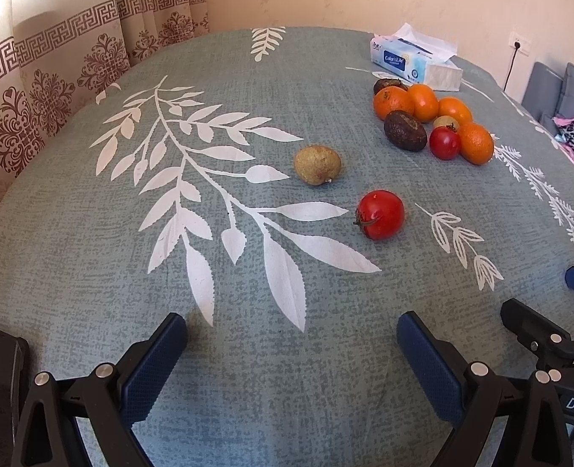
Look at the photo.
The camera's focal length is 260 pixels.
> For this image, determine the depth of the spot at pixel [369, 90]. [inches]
About 10.3 inches
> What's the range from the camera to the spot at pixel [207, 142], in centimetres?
About 20.0 centimetres
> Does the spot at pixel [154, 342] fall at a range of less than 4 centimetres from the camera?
No
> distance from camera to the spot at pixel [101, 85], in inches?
About 14.0 inches
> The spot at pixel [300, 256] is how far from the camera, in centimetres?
About 13.6 centimetres
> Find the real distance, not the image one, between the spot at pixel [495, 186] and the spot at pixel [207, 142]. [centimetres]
About 25.3 centimetres
